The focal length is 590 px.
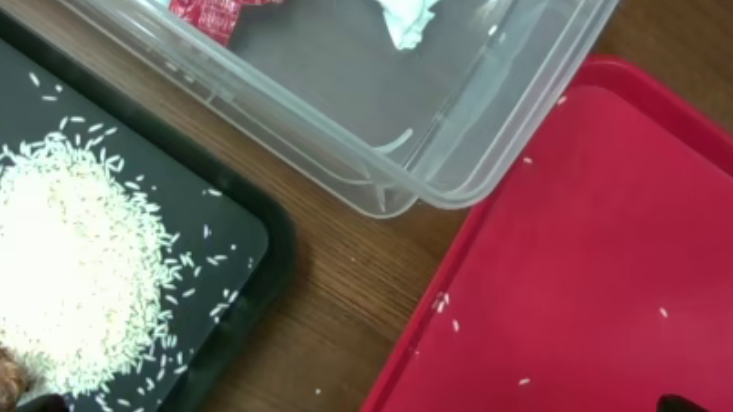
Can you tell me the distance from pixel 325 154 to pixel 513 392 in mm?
172

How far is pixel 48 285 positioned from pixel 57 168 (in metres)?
0.057

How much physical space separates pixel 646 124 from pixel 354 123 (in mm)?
180

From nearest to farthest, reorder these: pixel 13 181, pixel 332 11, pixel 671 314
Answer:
pixel 13 181 < pixel 332 11 < pixel 671 314

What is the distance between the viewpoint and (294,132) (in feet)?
0.986

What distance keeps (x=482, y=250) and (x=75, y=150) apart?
0.217m

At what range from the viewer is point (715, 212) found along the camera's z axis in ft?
1.202

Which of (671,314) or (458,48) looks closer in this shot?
(458,48)

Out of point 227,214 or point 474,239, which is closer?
point 227,214

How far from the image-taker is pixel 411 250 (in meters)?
0.326

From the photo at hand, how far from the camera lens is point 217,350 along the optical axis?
30.0 centimetres

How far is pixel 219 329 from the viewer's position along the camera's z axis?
301mm

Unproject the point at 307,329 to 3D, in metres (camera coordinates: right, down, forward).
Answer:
(-0.031, 0.065, 0.313)

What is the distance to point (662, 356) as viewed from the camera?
0.356 metres

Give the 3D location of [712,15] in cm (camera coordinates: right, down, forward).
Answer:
(21.8, -12.0, 37.2)

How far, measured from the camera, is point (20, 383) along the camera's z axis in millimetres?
270

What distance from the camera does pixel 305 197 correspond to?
31.4 cm

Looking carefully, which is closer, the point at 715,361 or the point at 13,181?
the point at 13,181

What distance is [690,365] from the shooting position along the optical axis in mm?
360

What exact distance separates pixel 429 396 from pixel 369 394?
0.034 metres

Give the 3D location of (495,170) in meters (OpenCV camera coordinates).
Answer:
(0.048, -0.013, 0.222)

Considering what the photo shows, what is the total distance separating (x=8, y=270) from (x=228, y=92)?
0.445 feet

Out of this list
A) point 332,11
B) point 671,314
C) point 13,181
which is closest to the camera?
point 13,181
